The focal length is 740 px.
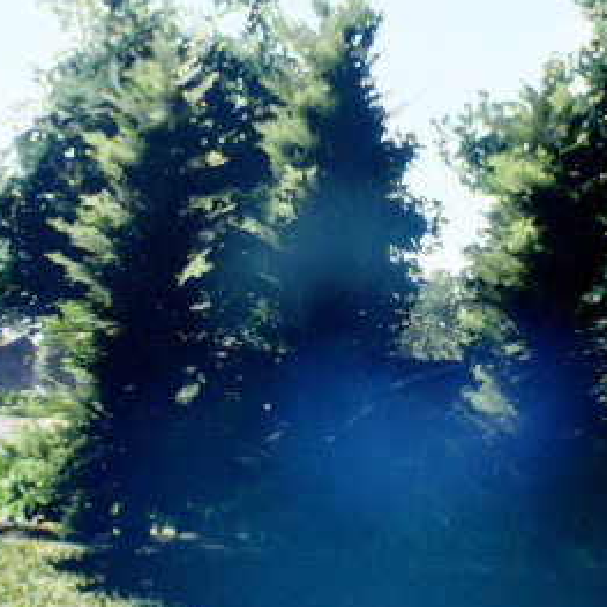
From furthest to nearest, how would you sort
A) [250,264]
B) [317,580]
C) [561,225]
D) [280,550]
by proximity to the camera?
[250,264], [280,550], [561,225], [317,580]

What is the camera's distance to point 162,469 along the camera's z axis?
58.8 ft

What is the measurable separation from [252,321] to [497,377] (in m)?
5.73

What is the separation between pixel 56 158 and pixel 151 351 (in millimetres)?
16579

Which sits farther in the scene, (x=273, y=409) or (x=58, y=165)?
(x=58, y=165)

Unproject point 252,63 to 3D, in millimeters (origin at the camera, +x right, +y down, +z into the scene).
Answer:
(-2507, -12772, 40386)

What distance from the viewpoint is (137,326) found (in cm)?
1801

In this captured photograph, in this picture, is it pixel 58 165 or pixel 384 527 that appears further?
pixel 58 165

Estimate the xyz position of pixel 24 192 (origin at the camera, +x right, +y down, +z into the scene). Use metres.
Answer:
(-11.84, -4.71, 33.33)

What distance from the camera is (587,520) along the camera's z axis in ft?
52.8

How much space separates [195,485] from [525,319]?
28.2ft

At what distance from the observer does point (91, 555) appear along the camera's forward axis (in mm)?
17051

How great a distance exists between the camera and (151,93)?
18.6 m

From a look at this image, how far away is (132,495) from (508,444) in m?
8.80

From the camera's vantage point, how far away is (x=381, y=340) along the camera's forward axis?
1756cm

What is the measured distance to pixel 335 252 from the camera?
664 inches

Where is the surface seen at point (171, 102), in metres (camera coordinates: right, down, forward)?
(-3.11, -4.87, 18.61)

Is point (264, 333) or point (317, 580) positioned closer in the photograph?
point (317, 580)

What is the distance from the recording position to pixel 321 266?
17.3 meters

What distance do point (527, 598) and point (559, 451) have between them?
362 centimetres

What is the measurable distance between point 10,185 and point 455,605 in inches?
1112

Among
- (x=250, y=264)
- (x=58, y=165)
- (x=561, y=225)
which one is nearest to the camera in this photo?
(x=561, y=225)

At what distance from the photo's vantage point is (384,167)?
1779 centimetres
